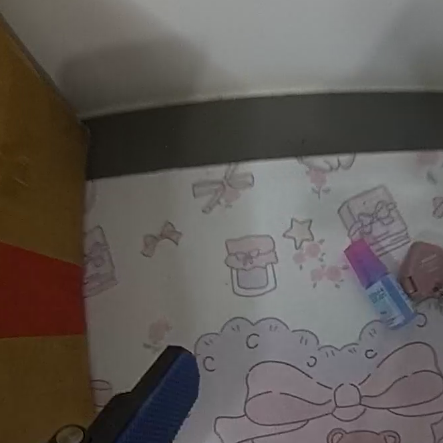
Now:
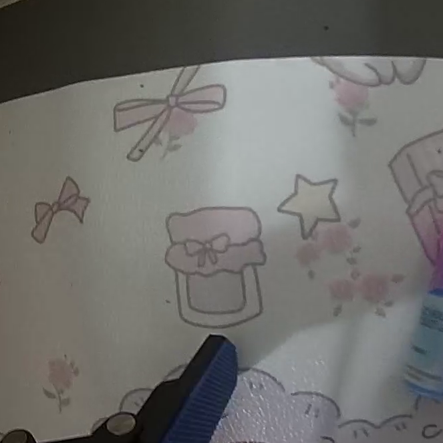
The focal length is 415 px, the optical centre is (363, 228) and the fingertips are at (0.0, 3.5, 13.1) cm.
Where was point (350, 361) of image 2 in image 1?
[322, 312]
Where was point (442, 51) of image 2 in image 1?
[364, 149]
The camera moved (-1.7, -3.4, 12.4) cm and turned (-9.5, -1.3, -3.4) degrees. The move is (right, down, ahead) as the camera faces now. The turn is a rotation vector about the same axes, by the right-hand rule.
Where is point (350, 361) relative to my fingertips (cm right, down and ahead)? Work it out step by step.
In image 1: (322, 312)
Lens distortion: small
With the camera's turn undone = (322, 312) rotated by (9.5, 1.3, 3.4) degrees = (329, 240)
Parallax in y = 240 - 361 = -121 px
Pixels from centre = 240 - 228 = 12 px
Depth = (focal length · move down - pixels from centre · move ahead) / parallax = (415 · (-3.4) - 12 · 12.4) / (-121) = (-1411 - 148.8) / (-121) = -1559.8 / (-121) = 12.9 cm
Right of the camera ≈ -0.4 cm
Down from the camera ≈ 4.3 cm
Offset = (right, down, depth) - fingertips = (-0.4, 4.3, 12.9) - (0.0, 3.5, 13.1) = (-0.4, 0.8, -0.2) cm
Between the fingers? yes
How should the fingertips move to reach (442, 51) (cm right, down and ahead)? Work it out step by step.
In image 1: (364, 149)
Lens distortion: too large to triangulate
Estimated depth ≈ 13.7 cm
Right of the camera ≈ 2.8 cm
Down from the camera ≈ -6.4 cm
Offset = (right, down, depth) - fingertips = (2.8, -6.4, 13.7) - (0.0, 3.5, 13.1) = (2.8, -9.9, 0.6) cm
Between the fingers? no
